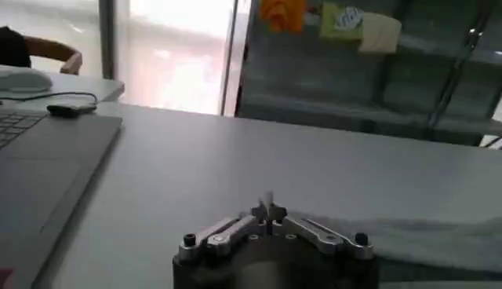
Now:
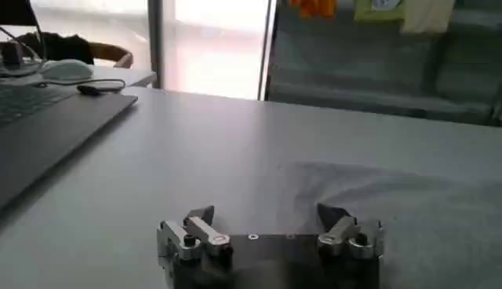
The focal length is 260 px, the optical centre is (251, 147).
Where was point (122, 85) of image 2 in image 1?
[94, 100]
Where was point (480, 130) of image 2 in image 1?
[437, 148]
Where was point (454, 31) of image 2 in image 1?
[400, 52]
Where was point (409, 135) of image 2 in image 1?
[388, 156]
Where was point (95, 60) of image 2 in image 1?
[32, 58]
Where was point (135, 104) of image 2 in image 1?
[121, 127]
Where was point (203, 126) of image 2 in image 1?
[204, 154]
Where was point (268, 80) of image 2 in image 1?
[240, 91]
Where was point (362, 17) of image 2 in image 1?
[327, 36]
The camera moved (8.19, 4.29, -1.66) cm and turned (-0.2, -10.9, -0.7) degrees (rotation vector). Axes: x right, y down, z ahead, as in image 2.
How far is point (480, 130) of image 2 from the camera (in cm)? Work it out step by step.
In image 1: (437, 148)
Lens distortion: small
Without the rotation = (437, 148) rotated by (0.2, 10.9, 0.7) degrees = (525, 150)
Disparity in x = 525 - 480 = 45 px
Pixels from centre = 525 - 251 = 274 px
Depth = (focal length · move right - pixels from centre · move ahead) / disparity = (260 · 8.19 - 274 · (-1.66)) / 45 = (2129.4 - (-454.84)) / 45 = 2584.24 / 45 = 57.4 cm
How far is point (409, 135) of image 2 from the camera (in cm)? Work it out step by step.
In image 1: (388, 156)
Lens distortion: small
Without the rotation = (388, 156) rotated by (0.2, 10.9, 0.7) degrees = (459, 158)
Disparity in x = 459 - 409 = 50 px
Pixels from centre = 459 - 251 = 208 px
Depth = (focal length · move right - pixels from centre · move ahead) / disparity = (260 · 8.19 - 208 · (-1.66)) / 50 = (2129.4 - (-345.28)) / 50 = 2474.68 / 50 = 49.5 cm
